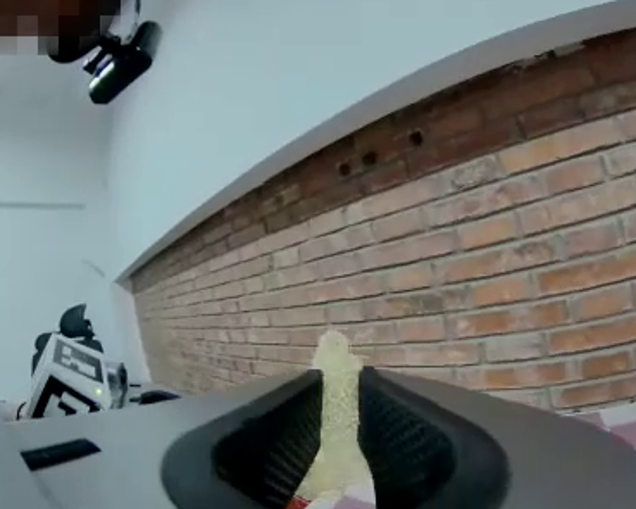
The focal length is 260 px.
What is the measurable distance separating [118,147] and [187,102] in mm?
1444

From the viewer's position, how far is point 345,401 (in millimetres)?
110

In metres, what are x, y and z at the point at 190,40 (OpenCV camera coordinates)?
(-0.616, -0.985, 0.950)

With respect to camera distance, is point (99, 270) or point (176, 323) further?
point (99, 270)

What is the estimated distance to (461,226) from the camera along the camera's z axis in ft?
1.59

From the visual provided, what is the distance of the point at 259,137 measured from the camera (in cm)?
63.8

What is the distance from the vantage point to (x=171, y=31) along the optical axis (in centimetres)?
113.0

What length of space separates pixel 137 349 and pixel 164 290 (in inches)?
41.92

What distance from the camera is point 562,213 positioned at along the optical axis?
0.36 metres

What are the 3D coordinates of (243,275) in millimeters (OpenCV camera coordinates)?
(-274, 77, 955)

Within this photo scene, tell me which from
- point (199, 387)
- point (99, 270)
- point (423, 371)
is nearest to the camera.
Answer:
point (423, 371)

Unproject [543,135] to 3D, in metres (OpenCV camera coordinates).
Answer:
(0.424, -0.223, 0.364)

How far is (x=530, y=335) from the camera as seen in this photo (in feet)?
1.33

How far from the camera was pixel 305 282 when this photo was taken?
2.486 feet

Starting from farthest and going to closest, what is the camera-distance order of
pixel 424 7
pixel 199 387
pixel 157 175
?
pixel 199 387 → pixel 157 175 → pixel 424 7

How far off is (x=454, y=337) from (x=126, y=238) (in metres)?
1.97

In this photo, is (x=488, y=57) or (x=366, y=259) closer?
(x=488, y=57)

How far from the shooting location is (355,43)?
442 mm

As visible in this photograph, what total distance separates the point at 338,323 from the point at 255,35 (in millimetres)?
884

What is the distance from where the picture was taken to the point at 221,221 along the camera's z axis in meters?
1.03

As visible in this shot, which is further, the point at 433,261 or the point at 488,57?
the point at 433,261

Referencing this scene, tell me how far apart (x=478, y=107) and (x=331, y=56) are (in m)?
0.33

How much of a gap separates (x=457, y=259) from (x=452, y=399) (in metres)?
0.48
